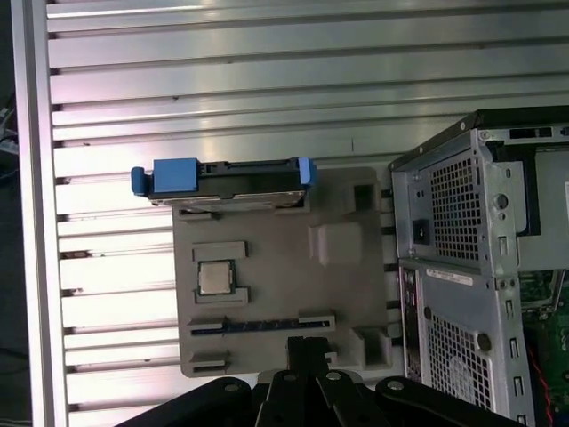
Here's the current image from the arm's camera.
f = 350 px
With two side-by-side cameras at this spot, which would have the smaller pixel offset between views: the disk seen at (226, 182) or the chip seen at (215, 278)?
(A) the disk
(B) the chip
(B) the chip

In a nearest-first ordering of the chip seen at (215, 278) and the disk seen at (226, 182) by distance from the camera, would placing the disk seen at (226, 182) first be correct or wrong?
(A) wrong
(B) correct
(B) correct

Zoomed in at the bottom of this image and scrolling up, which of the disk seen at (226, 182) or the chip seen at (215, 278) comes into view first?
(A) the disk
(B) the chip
(B) the chip

